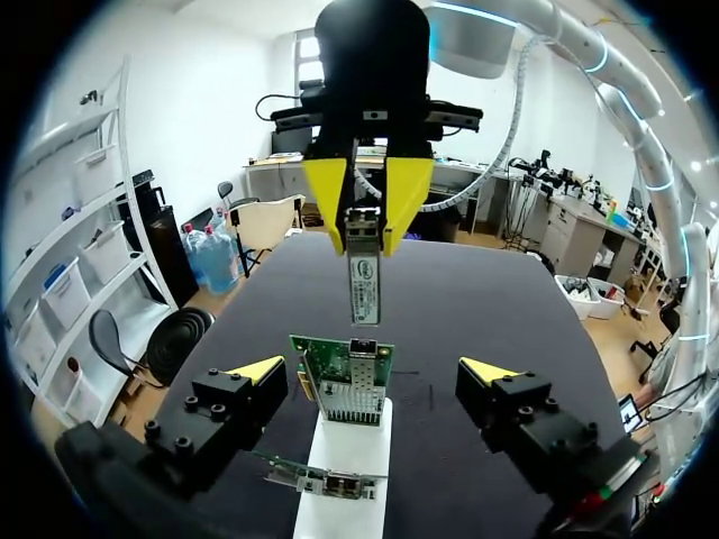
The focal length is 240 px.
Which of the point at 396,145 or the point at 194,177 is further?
the point at 194,177

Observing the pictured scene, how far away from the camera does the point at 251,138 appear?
225.6 cm

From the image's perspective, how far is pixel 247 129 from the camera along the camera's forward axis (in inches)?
84.34

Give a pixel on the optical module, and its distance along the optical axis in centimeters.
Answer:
[362,275], 13.5 centimeters

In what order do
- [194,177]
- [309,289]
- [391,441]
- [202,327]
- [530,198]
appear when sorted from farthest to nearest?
[530,198], [194,177], [202,327], [309,289], [391,441]

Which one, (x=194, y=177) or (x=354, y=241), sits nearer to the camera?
(x=354, y=241)

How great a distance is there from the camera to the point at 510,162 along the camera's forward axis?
180.1cm

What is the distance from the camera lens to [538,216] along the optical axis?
1.76 meters

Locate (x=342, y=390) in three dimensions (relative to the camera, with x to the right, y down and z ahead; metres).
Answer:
(-0.021, 0.088, 0.163)

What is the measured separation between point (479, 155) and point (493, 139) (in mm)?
285

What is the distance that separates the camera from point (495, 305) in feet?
1.26

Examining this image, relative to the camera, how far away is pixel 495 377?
0.07 m

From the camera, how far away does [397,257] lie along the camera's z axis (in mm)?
510

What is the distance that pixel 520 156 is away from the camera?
6.966 ft

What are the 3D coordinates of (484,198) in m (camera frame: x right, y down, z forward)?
(1.350, -0.904, 2.459)

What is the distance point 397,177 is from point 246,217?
129.5 cm

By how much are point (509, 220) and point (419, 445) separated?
8.642 ft

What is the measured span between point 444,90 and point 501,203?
1495 millimetres
